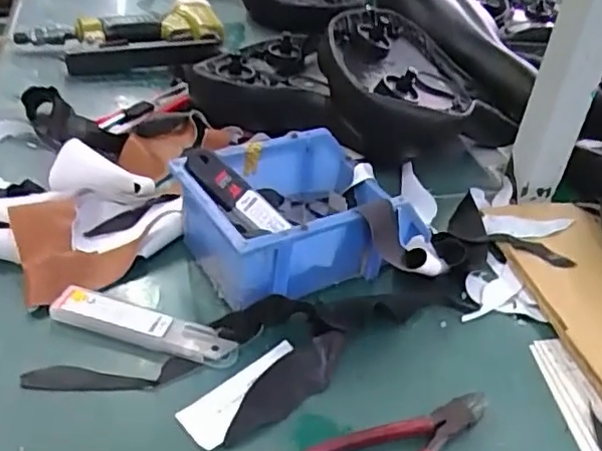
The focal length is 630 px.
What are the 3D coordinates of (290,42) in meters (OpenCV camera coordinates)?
(-0.011, -0.208, 0.711)

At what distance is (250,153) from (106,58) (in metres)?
0.332

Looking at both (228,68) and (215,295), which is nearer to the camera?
(215,295)

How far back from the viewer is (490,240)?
54.2 centimetres

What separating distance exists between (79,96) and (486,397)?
1.781ft

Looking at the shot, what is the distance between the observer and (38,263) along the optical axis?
465 millimetres

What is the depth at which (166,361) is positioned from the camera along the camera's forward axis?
437mm

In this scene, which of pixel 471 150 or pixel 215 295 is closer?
pixel 215 295

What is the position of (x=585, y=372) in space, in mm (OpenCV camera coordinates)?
(208, 108, 444)

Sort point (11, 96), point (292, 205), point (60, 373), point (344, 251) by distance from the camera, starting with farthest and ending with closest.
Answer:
point (11, 96)
point (292, 205)
point (344, 251)
point (60, 373)

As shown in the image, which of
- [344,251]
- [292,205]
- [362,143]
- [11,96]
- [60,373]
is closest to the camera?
[60,373]

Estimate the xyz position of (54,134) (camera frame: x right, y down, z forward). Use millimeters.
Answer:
(-231, -88, 625)

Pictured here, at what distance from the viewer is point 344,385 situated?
42.6cm

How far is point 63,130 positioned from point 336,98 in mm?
263

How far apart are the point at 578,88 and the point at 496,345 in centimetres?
25.3

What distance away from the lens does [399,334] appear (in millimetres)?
465

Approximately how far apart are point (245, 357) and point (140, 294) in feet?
0.323

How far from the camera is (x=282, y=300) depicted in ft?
1.452

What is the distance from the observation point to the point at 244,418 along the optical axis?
0.402 meters

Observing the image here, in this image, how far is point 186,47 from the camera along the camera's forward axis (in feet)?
2.523

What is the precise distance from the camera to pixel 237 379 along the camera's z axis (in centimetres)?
41.9

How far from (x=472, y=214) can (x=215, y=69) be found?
12.61 inches

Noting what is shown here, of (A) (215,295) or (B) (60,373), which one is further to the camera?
(A) (215,295)
